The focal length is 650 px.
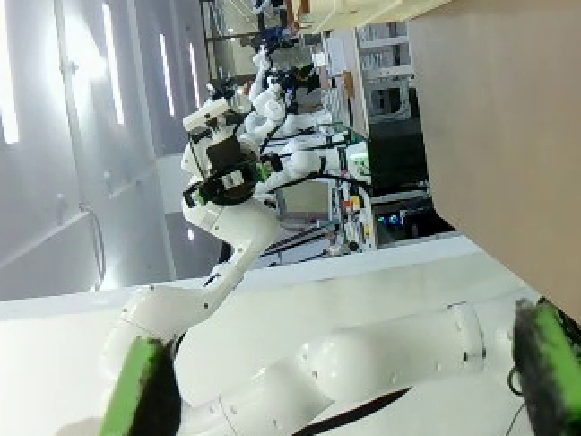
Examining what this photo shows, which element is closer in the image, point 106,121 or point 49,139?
point 49,139

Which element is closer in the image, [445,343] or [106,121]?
[445,343]

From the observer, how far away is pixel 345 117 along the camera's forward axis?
143.13 inches

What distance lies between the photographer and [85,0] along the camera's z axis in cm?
439.0

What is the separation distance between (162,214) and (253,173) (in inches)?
198.01

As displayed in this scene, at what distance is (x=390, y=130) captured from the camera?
11.355 feet

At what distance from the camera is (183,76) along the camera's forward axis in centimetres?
603.6

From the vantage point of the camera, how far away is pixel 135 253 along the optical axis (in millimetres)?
5012

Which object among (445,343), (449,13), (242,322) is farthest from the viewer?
(242,322)

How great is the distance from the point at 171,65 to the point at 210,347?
4432 mm

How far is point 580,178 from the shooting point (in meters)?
0.519

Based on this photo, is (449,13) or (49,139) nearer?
(449,13)

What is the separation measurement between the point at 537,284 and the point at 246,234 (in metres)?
0.495

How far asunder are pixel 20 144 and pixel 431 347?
9.585 ft

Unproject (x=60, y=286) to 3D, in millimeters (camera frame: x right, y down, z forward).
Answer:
(-1340, 412, 3570)

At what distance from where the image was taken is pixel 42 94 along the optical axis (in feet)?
11.887

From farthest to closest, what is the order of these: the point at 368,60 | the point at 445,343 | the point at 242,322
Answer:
1. the point at 368,60
2. the point at 242,322
3. the point at 445,343

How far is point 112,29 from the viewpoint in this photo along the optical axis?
4881mm

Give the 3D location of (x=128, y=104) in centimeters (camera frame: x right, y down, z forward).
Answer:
(-137.6, -92.5, 522.9)

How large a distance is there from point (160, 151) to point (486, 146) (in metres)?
5.301

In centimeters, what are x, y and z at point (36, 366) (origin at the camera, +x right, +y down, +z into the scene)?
(-84.9, 50.6, 200.1)

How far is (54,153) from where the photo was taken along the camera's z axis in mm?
3738

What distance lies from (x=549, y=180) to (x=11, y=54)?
129.73 inches
